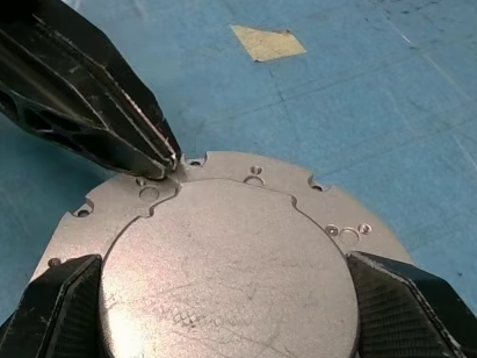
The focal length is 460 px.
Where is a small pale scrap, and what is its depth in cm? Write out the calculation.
Location: (266, 45)
Opposite edges: (240, 42), (305, 49)
Apparent size = √((305 - 240)² + (49 - 42)²) = 65 px
Real size ≈ 2.9 cm
Depth = focal length × real size / apparent size = 460 × 2.9 / 65 = 20.5 cm
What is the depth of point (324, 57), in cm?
19.9
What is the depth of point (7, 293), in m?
0.146
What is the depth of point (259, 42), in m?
0.206
